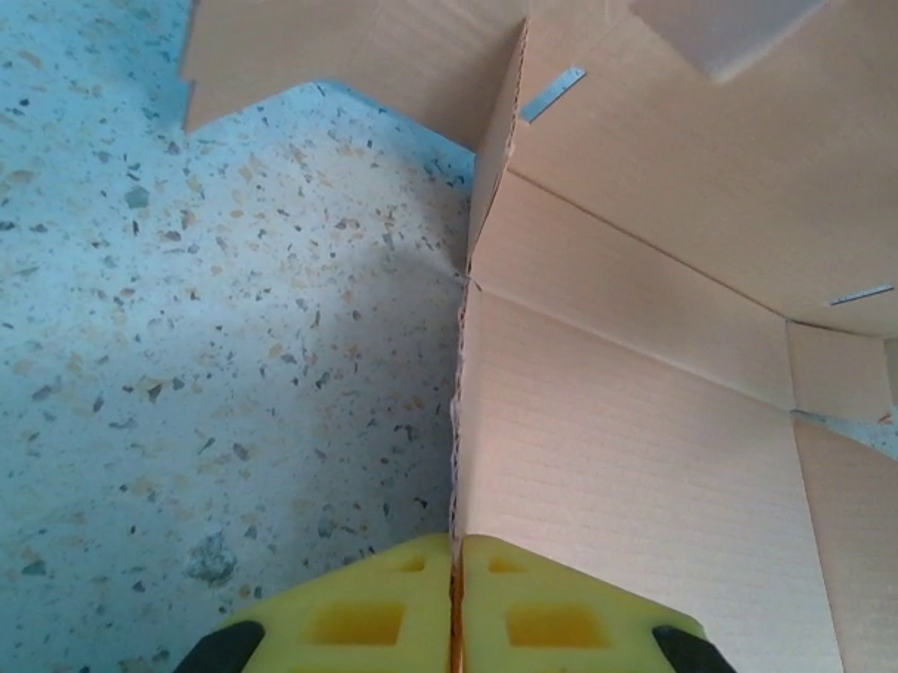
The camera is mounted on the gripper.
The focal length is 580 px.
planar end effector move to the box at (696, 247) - Right 7.2 cm / up 2.2 cm.
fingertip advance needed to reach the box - 10.4 cm.
